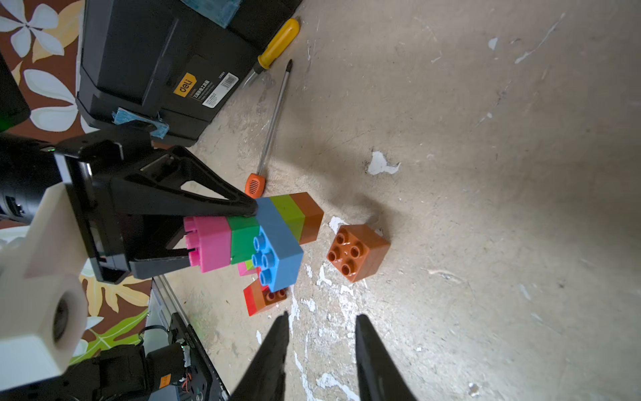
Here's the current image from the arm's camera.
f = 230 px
When rendering a z-buffer whose values increase with distance from the camera, which has the larger value, the loose orange-brown brick at (359, 251) or the orange-handled screwdriver at (267, 139)? The orange-handled screwdriver
If the items were numbered upward starting from the bottom of the picture, which of the loose orange-brown brick at (359, 251) or the orange-handled screwdriver at (267, 139) gets the larger number? The orange-handled screwdriver
Rejecting the object shown higher in the frame, which of the loose orange-brown brick at (359, 251) or the orange-handled screwdriver at (267, 139) would be chosen? The loose orange-brown brick
